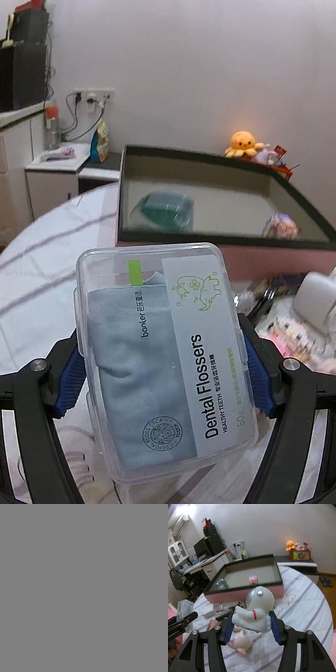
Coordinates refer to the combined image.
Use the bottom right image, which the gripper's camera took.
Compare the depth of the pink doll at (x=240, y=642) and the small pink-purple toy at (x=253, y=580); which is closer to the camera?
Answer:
the pink doll
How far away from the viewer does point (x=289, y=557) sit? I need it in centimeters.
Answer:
112 cm
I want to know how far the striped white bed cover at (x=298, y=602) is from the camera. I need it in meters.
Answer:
0.19 m
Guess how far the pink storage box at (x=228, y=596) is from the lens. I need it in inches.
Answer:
10 in
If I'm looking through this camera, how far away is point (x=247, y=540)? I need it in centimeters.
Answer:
120 cm
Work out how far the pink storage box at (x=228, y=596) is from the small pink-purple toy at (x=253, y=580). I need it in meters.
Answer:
0.10 m
